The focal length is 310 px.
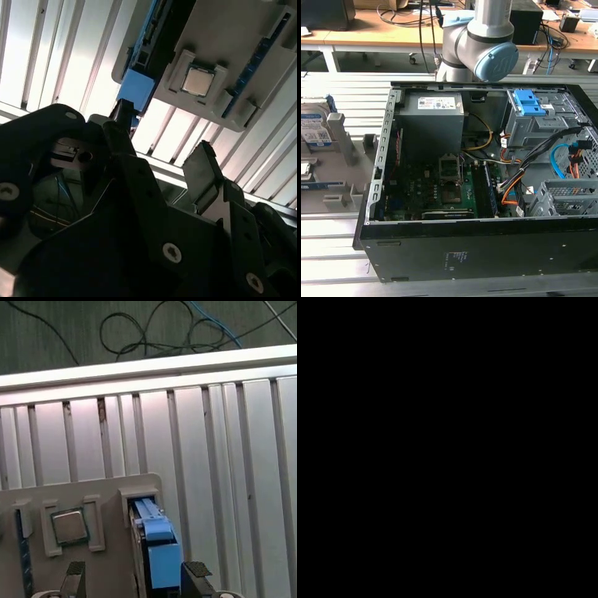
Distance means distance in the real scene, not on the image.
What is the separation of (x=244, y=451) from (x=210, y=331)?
3.264ft

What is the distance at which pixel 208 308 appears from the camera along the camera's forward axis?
1.24m

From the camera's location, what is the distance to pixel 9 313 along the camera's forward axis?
1.15m

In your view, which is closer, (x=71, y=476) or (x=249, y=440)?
(x=71, y=476)

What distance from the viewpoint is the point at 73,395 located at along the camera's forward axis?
348 millimetres

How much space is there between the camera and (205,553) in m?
0.36

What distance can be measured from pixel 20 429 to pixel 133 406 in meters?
0.13

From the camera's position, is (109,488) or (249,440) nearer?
(109,488)

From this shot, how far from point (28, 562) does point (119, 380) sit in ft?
0.75

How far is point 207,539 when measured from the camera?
0.36 meters

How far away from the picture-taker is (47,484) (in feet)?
1.12

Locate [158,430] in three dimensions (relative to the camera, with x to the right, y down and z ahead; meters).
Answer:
(0.010, -0.022, 0.359)

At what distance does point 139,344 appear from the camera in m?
1.21

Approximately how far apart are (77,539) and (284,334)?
4.123 feet

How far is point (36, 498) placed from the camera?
33.4 cm

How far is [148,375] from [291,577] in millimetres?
288

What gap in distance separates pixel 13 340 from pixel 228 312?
844mm

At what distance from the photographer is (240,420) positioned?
0.37 meters

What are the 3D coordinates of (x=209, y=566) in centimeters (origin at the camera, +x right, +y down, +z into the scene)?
(7.0, 13.5, 36.4)

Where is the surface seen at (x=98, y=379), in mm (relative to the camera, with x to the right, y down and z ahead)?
(-59, -81, 356)

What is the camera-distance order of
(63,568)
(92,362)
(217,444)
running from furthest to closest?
(92,362) > (217,444) > (63,568)

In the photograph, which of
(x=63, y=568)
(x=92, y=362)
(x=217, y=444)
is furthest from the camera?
(x=92, y=362)

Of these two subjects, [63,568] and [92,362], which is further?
[92,362]
